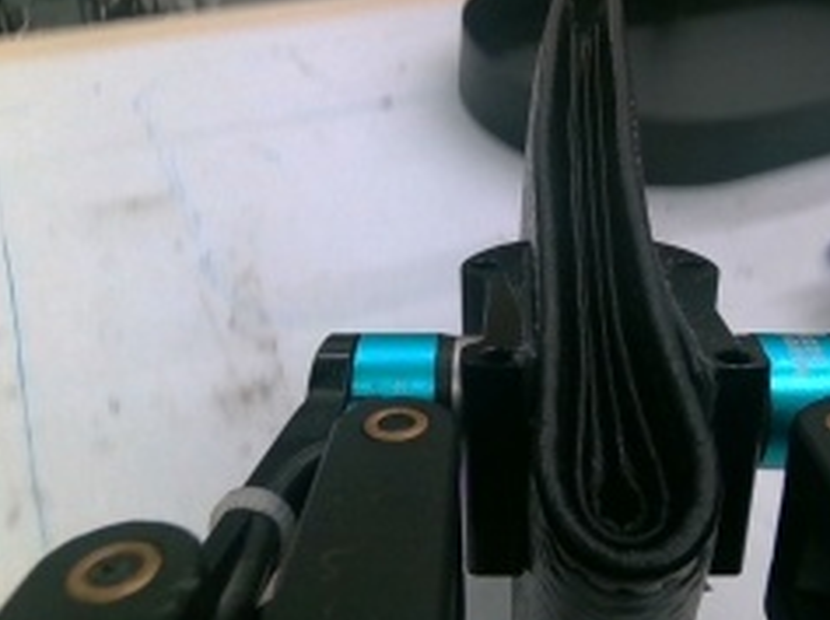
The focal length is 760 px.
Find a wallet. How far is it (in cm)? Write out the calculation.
Position in the image: (611, 338)
Endpoints: (538, 350), (702, 353)
Apparent size = √((702 - 538)² + (353 - 350)²) = 164 px
Real size ≈ 1.8 cm
Depth = focal length · real size / apparent size = 760 · 1.8 / 164 = 8.3 cm
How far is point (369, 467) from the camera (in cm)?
7.0
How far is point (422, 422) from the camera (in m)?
0.08
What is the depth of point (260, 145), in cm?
29.1
